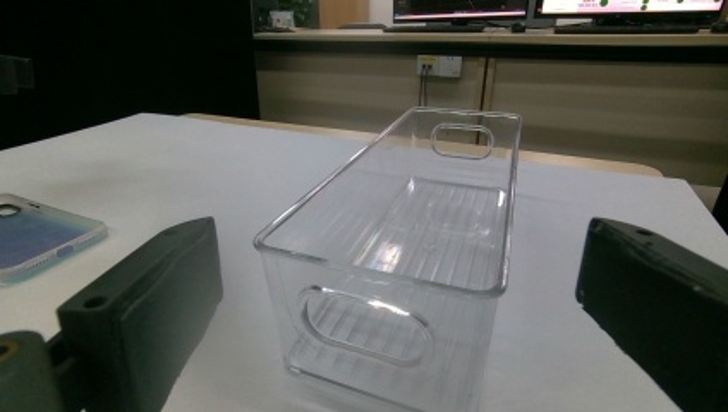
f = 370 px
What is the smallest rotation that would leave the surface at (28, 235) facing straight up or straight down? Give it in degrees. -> 1
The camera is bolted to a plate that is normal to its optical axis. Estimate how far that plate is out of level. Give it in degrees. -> 63
